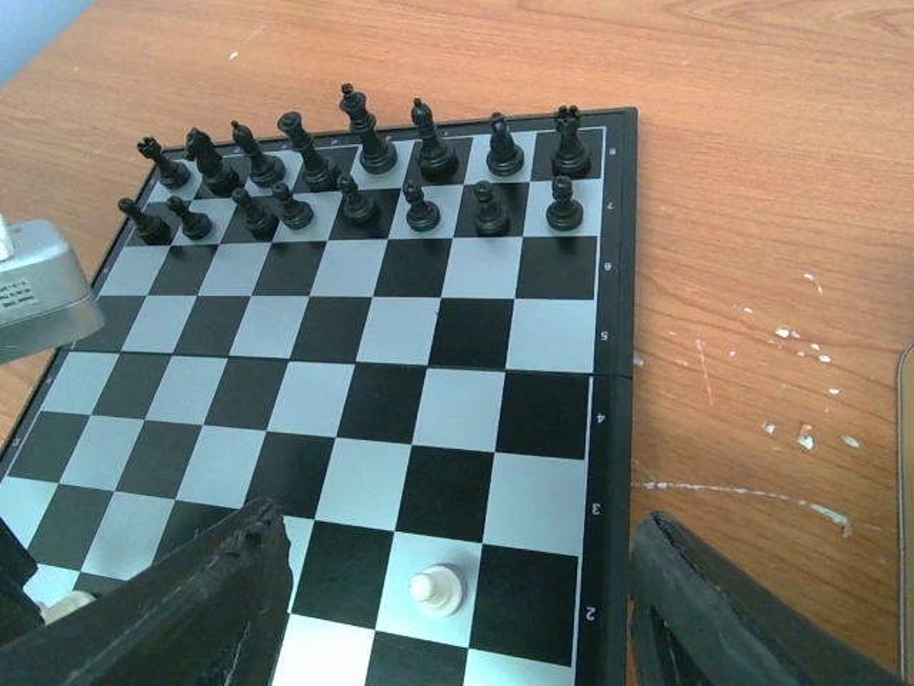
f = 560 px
Who's farther from the camera here, the white pawn at (x=436, y=589) or the board?
The board.
